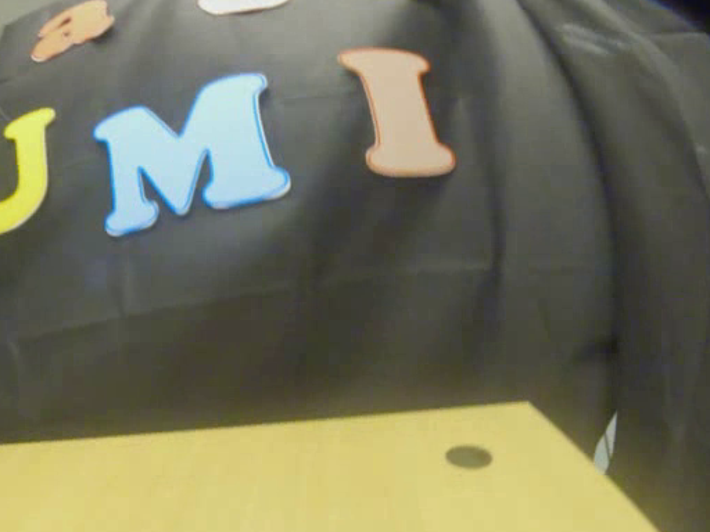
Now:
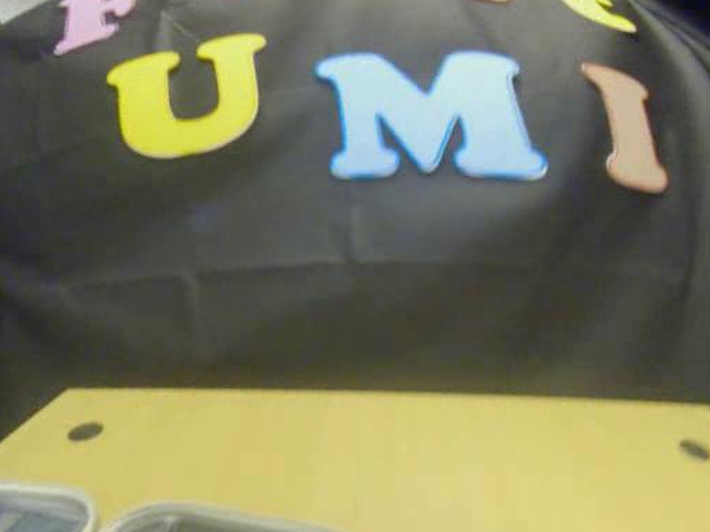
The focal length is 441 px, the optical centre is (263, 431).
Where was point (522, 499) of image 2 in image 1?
[191, 528]
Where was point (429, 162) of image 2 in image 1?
[182, 205]
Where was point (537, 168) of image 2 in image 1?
[280, 185]
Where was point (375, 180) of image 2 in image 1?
[140, 232]
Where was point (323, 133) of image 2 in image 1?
[100, 195]
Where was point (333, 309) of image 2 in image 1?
[116, 360]
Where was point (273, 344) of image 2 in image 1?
[77, 397]
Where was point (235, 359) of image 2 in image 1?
[52, 414]
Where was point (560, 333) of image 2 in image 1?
[339, 350]
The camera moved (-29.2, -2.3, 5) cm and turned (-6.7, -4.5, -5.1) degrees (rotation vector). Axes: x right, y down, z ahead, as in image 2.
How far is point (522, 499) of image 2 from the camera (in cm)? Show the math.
Same point in image 1: (191, 528)
Lens distortion: too large to triangulate
Depth ≈ 36.9 cm
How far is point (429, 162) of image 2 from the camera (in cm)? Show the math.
Same point in image 1: (182, 205)
Lens distortion: too large to triangulate
Depth ≈ 51.1 cm
